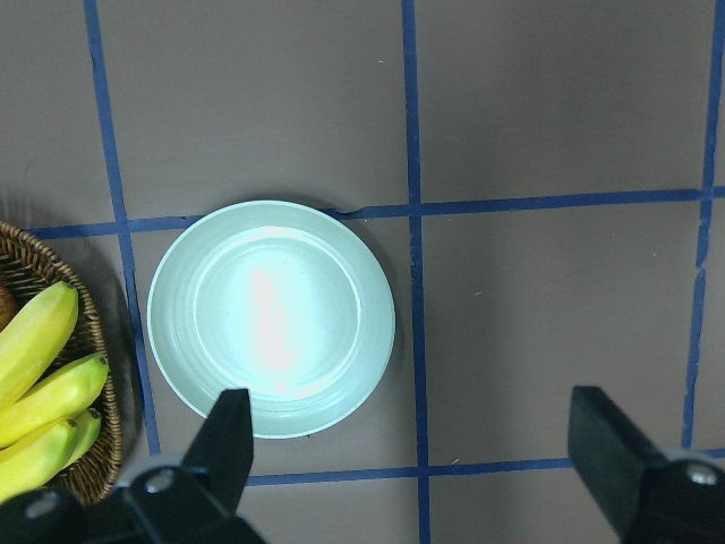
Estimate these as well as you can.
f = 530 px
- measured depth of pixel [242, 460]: 130 millimeters.
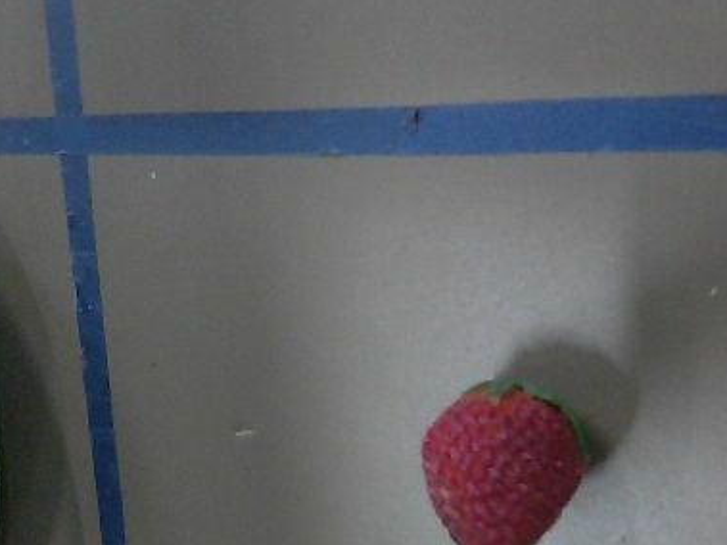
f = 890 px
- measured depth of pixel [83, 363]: 250 millimeters.
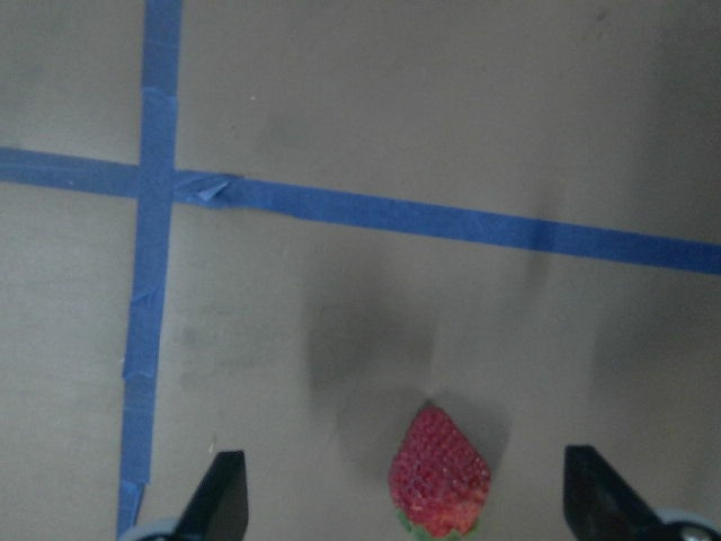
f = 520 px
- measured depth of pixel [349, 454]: 181 millimeters.
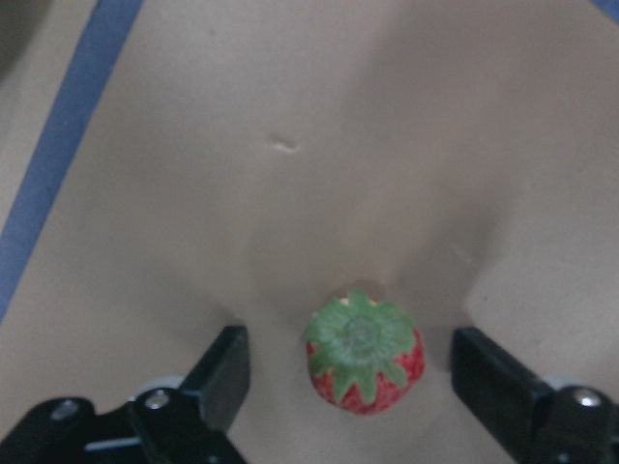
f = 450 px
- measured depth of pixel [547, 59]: 109 millimeters.
